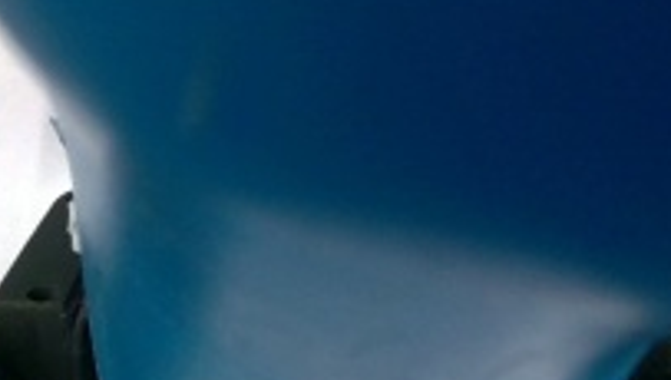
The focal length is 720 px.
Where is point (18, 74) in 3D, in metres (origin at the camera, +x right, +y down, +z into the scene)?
(-0.139, -0.051, 0.298)

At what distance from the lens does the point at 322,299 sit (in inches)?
2.08

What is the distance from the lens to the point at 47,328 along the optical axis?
2.80 inches

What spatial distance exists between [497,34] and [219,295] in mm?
28

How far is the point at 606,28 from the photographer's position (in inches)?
1.59

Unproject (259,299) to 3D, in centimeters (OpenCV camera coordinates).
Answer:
(-0.6, 0.8, 5.4)

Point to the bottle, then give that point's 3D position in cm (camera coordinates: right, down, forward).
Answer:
[454,44], at (0.6, -0.8, 4.1)

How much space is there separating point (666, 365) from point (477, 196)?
0.044m

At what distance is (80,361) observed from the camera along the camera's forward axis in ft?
0.241

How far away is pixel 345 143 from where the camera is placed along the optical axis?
0.045 metres

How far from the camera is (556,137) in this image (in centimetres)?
4.4

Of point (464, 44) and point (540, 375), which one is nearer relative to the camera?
point (464, 44)

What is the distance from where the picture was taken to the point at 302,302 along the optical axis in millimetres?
53

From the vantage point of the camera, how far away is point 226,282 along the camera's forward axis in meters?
0.053
